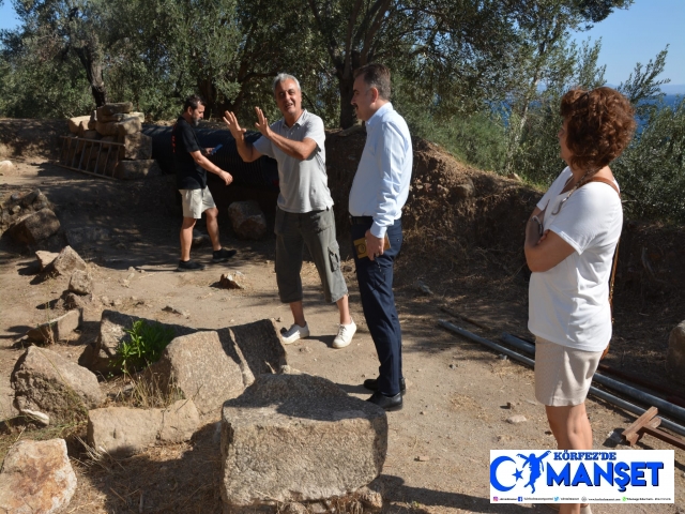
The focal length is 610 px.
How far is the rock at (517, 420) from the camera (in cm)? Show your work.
Edges: (506, 421), (526, 417)
Physical size ≈ 12.7 cm
Size in pixels = √((526 − 506)² + (421 − 417)²) = 20 px
Distance from the camera = focal length × physical size / size in pixels = 610 × 12.7 / 20 = 387.4 cm
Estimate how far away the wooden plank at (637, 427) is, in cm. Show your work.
Edges: (623, 438), (658, 410)
Physical size ≈ 26.3 cm
Size in pixels = √((658 − 623)² + (438 − 410)²) = 45 px
Distance from the camera = focal length × physical size / size in pixels = 610 × 26.3 / 45 = 356.5 cm
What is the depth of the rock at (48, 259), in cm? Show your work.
Edges: (35, 254), (59, 254)
Physical size ≈ 28.0 cm
Size in pixels = 59 − 35 = 24 px
Distance from the camera = focal length × physical size / size in pixels = 610 × 28.0 / 24 = 711.7 cm
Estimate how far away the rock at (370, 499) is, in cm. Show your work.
Edges: (370, 488), (370, 513)
Physical size ≈ 11.9 cm
Size in pixels = 513 − 488 = 25 px
Distance from the camera = focal length × physical size / size in pixels = 610 × 11.9 / 25 = 290.4 cm
